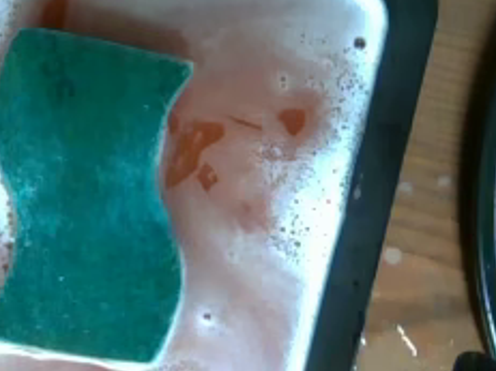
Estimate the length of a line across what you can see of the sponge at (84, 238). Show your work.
Real span: about 12.1 cm
Opposite edges: (77, 356), (96, 42)
Span in the image = sqrt((96 - 77)^2 + (356 - 42)^2) = 315 px
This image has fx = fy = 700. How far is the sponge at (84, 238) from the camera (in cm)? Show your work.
Distance from the camera = focal length * real span / span in the image = 700 * 12.1 / 315 = 26.9 cm
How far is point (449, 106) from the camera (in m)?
0.302
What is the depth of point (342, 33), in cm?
29.3
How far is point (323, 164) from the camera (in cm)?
28.9
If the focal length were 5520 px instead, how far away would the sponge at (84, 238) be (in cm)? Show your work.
Distance from the camera = focal length * real span / span in the image = 5520 * 12.1 / 315 = 212.0 cm
